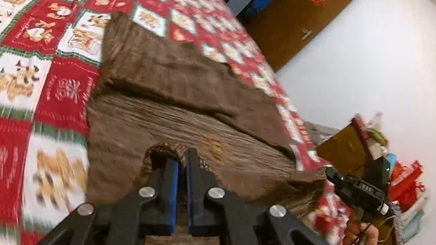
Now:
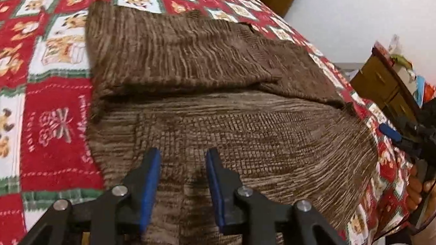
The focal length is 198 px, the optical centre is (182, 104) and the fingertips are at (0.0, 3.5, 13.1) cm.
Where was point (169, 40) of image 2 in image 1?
[161, 60]
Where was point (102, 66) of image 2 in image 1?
[110, 63]
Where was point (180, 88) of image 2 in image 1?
[156, 95]
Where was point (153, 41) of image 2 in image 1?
[149, 57]
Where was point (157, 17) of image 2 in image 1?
[158, 40]
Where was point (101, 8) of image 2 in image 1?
[120, 19]
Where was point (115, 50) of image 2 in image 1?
[121, 55]
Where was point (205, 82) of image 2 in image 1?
[175, 98]
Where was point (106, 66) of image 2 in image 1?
[112, 65]
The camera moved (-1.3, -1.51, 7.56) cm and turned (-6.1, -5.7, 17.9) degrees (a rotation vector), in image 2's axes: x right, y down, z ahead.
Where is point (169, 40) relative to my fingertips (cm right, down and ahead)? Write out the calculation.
Match in image 1: (161, 60)
Lens distortion: small
Without the rotation = (161, 60) rotated by (6.1, 5.7, -17.9) degrees = (164, 44)
Shift in x = 164 - 169 = -5 px, too small to triangulate
Estimated depth: about 22.2 cm
Right of the camera: about -1.5 cm
Down from the camera: about -7.4 cm
From the fingertips = (right, down, depth) - fingertips = (-1.5, -7.4, 22.2) - (0.0, 3.5, 13.1) = (-1.5, -10.9, 9.1) cm
Would closing now pinch that exact spot? no
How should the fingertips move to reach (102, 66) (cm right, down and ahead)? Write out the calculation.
Match in image 1: (110, 63)
Lens distortion: too large to triangulate
Estimated depth: about 15.6 cm
Right of the camera: about -6.8 cm
Down from the camera: about -3.2 cm
From the fingertips = (right, down, depth) - fingertips = (-6.8, -3.2, 15.6) - (0.0, 3.5, 13.1) = (-6.8, -6.7, 2.5) cm
Would closing now pinch that exact spot? no
